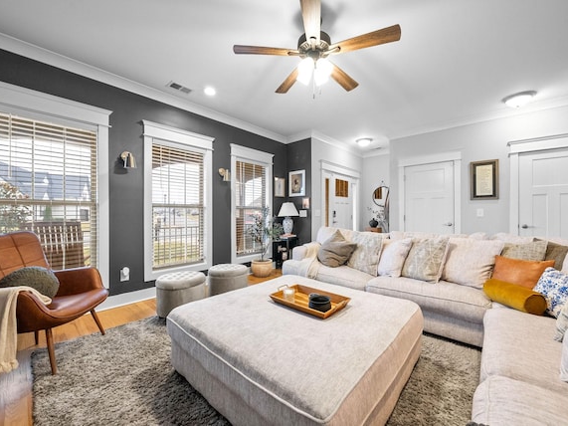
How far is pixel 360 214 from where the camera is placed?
6.49 metres

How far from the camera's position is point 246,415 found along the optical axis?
115cm

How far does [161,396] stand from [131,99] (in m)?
3.22

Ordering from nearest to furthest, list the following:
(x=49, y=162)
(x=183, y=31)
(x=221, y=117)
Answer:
(x=183, y=31)
(x=49, y=162)
(x=221, y=117)

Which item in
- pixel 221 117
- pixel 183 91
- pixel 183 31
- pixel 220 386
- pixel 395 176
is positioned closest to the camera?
pixel 220 386

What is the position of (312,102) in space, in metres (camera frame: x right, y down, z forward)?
(0.42, -1.60, 3.57)

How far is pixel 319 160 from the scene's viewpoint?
4997 mm

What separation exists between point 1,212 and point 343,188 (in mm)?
5488

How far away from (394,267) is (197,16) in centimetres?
288

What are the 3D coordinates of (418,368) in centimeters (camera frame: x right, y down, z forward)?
(94, 109, 170)

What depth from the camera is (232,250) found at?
13.8 feet

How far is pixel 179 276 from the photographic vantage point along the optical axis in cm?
266

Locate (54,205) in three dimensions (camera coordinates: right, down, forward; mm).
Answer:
(-2388, -78, 2647)

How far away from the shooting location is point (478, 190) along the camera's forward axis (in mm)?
3933

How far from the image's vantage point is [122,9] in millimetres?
2000

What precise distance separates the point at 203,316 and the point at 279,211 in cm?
355

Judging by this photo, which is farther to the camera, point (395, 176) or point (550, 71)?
point (395, 176)

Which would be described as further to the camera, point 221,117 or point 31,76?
point 221,117

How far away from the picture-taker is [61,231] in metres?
2.70

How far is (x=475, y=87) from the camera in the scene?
10.0 ft

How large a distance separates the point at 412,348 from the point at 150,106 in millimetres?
3822

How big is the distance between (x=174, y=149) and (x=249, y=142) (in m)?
1.37

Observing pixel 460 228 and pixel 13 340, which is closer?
pixel 13 340
